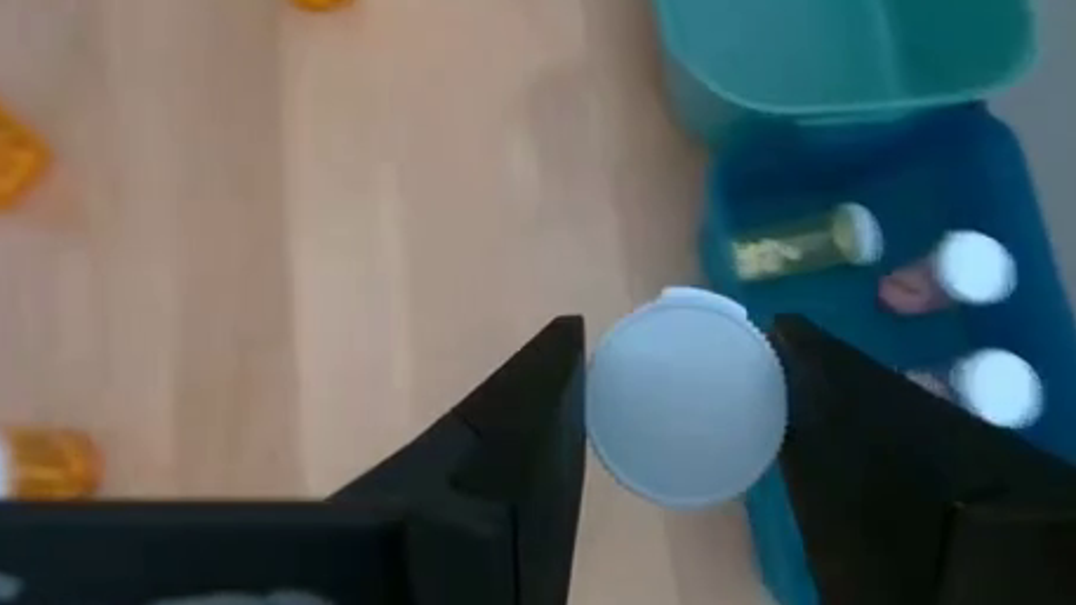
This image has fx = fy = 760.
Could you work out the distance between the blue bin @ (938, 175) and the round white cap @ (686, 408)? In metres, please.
0.280 m.
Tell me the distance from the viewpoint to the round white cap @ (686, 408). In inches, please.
3.8 in.
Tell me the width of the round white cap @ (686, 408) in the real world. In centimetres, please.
2.6 cm.
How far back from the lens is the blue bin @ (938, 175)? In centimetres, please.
33.6 cm.
